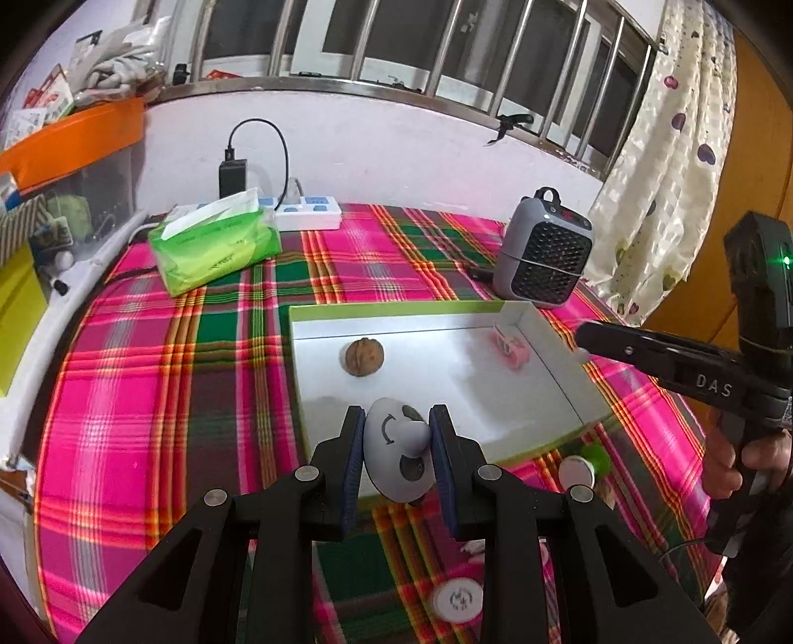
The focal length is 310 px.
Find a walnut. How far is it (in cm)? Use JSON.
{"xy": [364, 356], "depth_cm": 21.6}
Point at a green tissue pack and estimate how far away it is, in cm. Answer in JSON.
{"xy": [213, 247], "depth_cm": 26.1}
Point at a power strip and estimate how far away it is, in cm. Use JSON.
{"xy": [307, 213], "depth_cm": 37.6}
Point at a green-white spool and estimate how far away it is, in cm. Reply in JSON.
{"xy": [585, 465], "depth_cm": 17.3}
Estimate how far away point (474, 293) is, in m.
0.360
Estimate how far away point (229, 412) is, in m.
0.182
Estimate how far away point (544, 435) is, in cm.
22.4
